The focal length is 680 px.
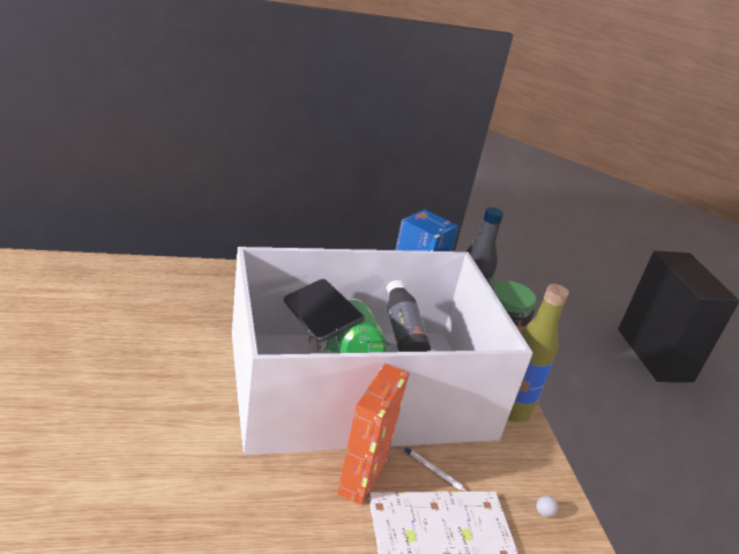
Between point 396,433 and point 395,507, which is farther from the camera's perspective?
point 396,433

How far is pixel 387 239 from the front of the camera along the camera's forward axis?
1495 millimetres

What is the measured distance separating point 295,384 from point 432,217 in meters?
0.436

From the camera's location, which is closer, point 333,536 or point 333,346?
point 333,536

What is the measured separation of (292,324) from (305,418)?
257mm

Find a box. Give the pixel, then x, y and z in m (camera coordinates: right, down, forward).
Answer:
(372, 433), at (0.004, 0.187, 0.810)

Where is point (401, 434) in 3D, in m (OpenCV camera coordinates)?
(0.045, 0.224, 0.963)

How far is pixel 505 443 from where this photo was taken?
101.4cm

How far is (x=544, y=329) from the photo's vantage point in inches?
38.44

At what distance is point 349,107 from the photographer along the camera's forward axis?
131.2 cm

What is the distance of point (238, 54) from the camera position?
4.008ft

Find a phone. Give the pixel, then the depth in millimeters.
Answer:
[322,309], 981 millimeters

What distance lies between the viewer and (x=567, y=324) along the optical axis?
261.8 cm

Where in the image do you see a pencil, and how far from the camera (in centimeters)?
(434,469), 94.1 centimeters

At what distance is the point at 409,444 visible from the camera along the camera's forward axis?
3.213ft

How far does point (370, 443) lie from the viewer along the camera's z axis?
2.687ft

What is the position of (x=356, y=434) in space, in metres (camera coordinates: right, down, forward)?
(-0.016, 0.191, 0.821)

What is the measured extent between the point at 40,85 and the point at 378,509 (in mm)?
929

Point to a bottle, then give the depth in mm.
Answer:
[543,352], 984 mm

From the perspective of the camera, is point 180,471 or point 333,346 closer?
point 180,471

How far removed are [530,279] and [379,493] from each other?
2.100 meters
